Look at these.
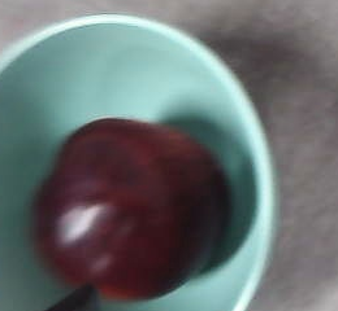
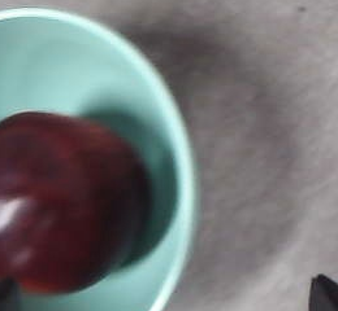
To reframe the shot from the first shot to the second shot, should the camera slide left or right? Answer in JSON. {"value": "right"}
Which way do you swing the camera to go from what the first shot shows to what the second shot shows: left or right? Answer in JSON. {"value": "right"}
